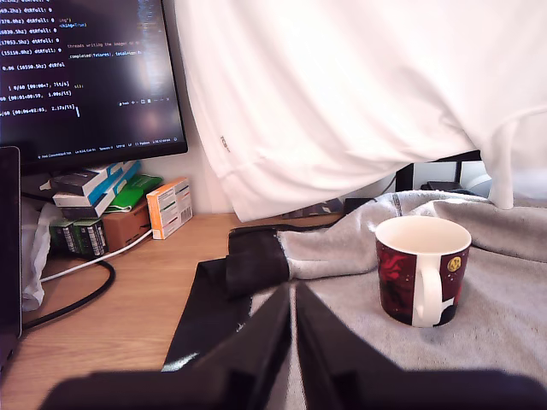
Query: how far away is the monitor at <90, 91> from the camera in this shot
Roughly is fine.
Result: 54 centimeters
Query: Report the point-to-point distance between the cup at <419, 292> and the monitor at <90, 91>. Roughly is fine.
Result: 49 centimeters
